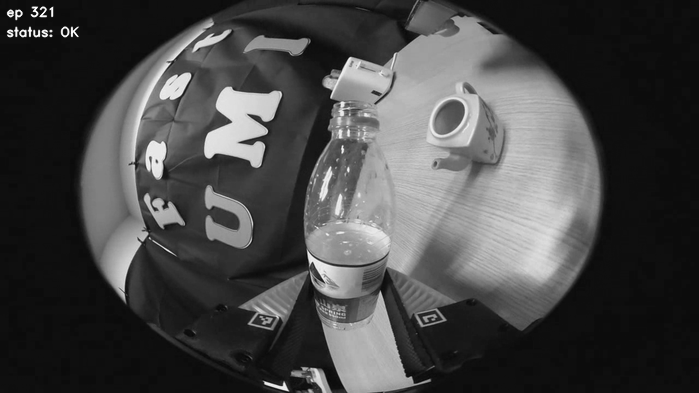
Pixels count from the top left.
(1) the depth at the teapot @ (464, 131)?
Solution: 0.097 m.
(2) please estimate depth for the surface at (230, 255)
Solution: 0.651 m.
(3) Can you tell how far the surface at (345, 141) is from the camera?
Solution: 0.096 m.
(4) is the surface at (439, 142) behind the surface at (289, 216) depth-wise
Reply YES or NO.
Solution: NO.
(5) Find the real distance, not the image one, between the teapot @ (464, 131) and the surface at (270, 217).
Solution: 0.709 m.
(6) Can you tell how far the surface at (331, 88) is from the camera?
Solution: 0.604 m.
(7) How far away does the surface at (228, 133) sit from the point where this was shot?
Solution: 0.551 m.
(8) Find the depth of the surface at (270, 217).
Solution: 0.663 m.
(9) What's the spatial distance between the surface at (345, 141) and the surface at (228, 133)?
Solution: 0.731 m.
